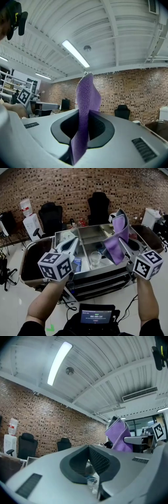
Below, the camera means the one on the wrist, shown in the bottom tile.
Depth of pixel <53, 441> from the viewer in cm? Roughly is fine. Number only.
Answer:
181
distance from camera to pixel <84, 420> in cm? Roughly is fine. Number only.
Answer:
310
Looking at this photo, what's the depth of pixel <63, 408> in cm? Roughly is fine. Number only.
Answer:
238
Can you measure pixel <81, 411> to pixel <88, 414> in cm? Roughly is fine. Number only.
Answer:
54
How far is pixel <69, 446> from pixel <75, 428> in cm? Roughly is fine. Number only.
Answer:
90
